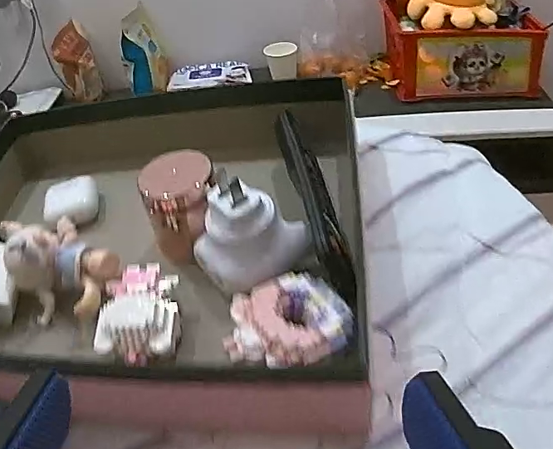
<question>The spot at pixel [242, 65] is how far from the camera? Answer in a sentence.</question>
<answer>Its depth is about 1.193 meters.</answer>
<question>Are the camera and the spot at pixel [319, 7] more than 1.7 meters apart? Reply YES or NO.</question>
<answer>NO</answer>
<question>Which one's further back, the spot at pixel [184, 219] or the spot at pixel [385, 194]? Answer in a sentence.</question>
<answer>I think the spot at pixel [385, 194].</answer>
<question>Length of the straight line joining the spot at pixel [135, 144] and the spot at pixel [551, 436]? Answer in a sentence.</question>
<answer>I'd say 0.352 meters.</answer>
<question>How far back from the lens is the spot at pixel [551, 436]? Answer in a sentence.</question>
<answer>I'd estimate 0.202 meters.</answer>
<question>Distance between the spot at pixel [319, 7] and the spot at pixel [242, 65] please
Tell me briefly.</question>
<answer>approx 0.249 meters</answer>
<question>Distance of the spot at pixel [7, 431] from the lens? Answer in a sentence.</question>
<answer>It's roughly 0.082 meters from the lens.</answer>
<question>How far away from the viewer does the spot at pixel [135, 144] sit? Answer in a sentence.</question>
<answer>It's about 0.398 meters away.</answer>
